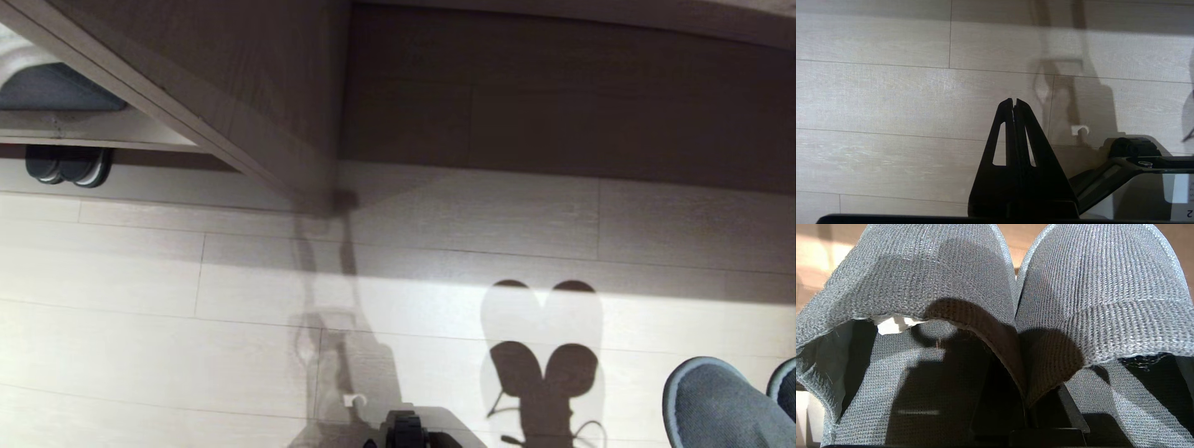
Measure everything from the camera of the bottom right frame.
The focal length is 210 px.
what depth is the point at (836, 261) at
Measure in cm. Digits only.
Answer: 52.8
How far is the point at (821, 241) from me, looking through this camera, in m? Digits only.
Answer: 0.522
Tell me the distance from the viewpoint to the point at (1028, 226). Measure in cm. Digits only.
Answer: 51.8
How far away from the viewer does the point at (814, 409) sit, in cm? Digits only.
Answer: 32.0
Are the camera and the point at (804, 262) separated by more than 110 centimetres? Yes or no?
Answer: No.
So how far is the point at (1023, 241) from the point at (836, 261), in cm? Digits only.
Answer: 47.1
